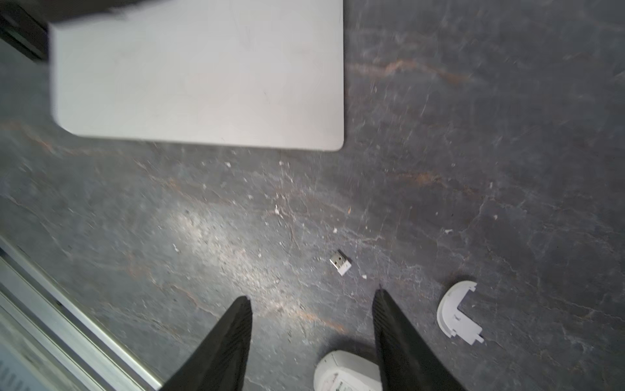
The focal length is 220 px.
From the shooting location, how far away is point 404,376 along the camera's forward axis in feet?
0.223

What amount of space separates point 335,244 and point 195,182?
16.3cm

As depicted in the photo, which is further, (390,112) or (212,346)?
(390,112)

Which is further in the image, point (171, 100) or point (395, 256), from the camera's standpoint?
point (395, 256)

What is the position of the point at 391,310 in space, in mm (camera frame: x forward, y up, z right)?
(81, -42, 31)

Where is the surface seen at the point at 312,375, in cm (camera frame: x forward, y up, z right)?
(22.8, -18.1, 0.6)

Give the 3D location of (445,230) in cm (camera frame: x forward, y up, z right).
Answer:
(22.2, -3.8, 14.0)

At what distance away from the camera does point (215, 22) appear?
181 millimetres

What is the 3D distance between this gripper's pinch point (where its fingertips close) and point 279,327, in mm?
162

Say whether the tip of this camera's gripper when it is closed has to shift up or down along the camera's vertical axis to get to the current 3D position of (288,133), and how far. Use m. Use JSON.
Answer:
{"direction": "up", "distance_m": 0.106}

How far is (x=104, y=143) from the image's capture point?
0.248 m

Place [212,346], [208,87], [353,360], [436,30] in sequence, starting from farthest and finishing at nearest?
1. [436,30]
2. [353,360]
3. [208,87]
4. [212,346]

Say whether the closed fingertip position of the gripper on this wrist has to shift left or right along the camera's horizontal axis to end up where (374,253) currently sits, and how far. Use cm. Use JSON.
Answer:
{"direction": "right", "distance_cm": 6.9}

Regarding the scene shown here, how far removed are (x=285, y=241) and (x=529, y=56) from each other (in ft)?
1.000

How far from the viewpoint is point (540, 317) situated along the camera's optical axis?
21.4cm

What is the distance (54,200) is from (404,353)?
1.221ft

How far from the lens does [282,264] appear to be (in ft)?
0.759

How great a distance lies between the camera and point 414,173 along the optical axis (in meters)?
0.225

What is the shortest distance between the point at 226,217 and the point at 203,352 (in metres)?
0.180

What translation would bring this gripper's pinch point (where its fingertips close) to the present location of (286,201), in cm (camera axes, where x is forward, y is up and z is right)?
(13.7, 3.9, -2.3)

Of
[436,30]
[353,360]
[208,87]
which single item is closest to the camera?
[208,87]

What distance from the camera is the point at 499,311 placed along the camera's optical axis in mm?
216

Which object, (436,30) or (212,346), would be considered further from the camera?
(436,30)

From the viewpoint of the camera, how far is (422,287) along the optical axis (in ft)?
0.727

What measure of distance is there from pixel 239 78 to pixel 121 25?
100mm

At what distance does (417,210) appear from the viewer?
224mm

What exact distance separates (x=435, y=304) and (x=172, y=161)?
31.2 centimetres
